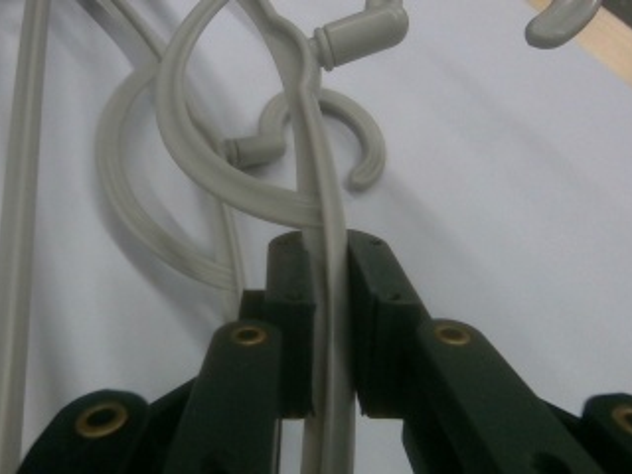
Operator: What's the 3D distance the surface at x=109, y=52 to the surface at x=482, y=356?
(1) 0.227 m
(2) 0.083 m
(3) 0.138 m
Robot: 1
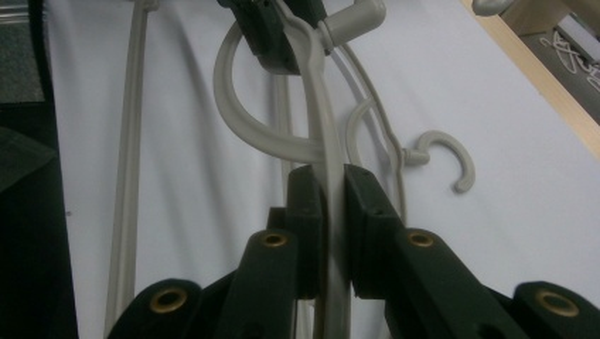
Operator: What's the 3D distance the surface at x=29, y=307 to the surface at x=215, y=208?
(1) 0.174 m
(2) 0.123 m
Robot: 2
